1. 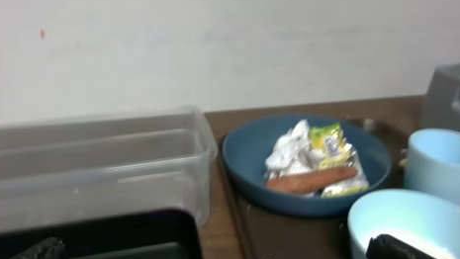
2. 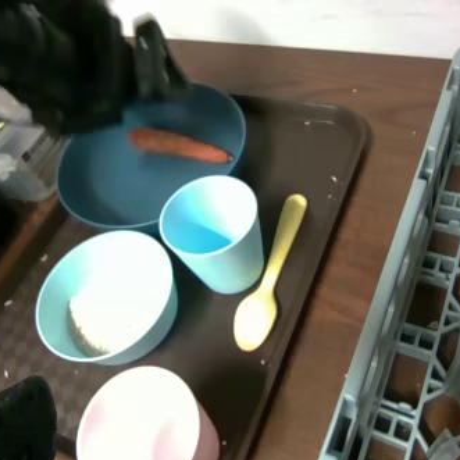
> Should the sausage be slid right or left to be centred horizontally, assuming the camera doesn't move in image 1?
Left.
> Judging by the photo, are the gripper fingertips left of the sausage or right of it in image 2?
Right.
